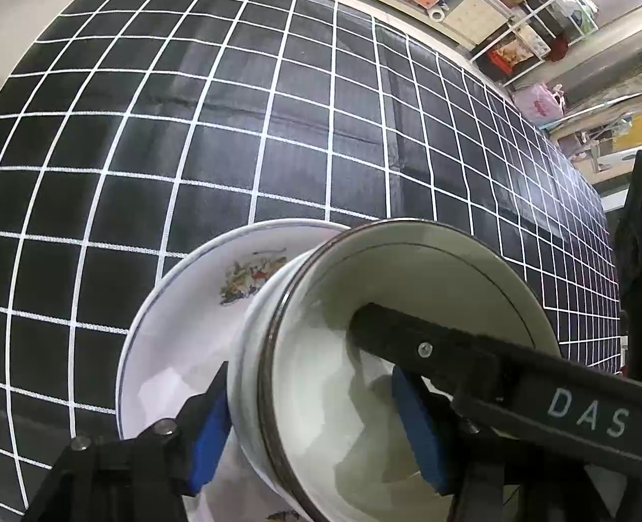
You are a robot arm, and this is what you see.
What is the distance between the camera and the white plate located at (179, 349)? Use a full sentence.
The camera is separated from the white plate located at (179, 349) by 11.8 cm.
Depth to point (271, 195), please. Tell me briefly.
Point (271, 195) has a depth from the camera of 19.5 cm.
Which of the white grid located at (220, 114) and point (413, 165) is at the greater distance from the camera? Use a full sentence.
Seen from the camera, of the white grid located at (220, 114) and point (413, 165) the further one is point (413, 165).
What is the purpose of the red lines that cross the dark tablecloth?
The lines crossing the dark tablecloth are white, not red.
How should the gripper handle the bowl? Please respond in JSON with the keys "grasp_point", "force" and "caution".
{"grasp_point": "the rim, with one finger inside and one outside", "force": "gentle but firm", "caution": "keep it level and avoid knocking it against nearby dishes"}
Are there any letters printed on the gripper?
Yes, there are.
